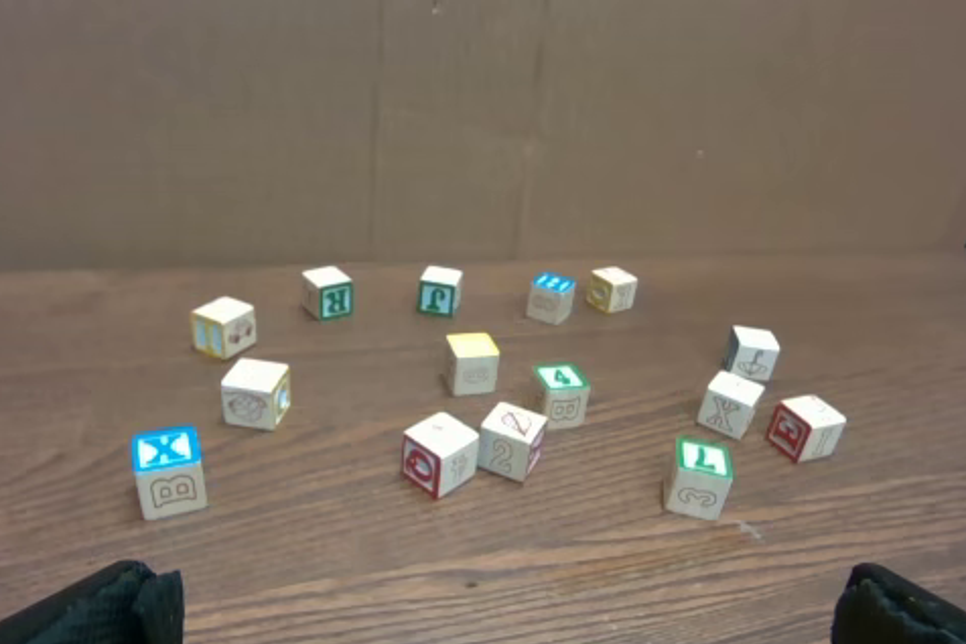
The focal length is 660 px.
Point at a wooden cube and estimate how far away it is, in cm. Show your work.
Location: (437, 456)
Opposite edges: (409, 431), (471, 476)
Size in the image = sqrt((471 - 409)**2 + (476 - 431)**2) = 77 px
Real size ~ 4.4 cm
Depth = focal length * real size / size in the image = 660 * 4.4 / 77 = 37.7 cm
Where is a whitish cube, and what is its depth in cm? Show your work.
Location: (252, 387)
Opposite edges: (223, 388), (291, 399)
Size in the image = sqrt((291 - 223)**2 + (399 - 388)**2) = 69 px
Real size ~ 3.9 cm
Depth = focal length * real size / size in the image = 660 * 3.9 / 69 = 37.3 cm
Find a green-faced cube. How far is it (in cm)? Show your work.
Location: (699, 480)
Opposite edges: (690, 514), (709, 443)
Size in the image = sqrt((709 - 690)**2 + (514 - 443)**2) = 73 px
Real size ~ 4.1 cm
Depth = focal length * real size / size in the image = 660 * 4.1 / 73 = 37.1 cm
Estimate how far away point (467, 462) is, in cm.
36.3
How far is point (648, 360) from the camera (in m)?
0.52
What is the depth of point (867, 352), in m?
0.58
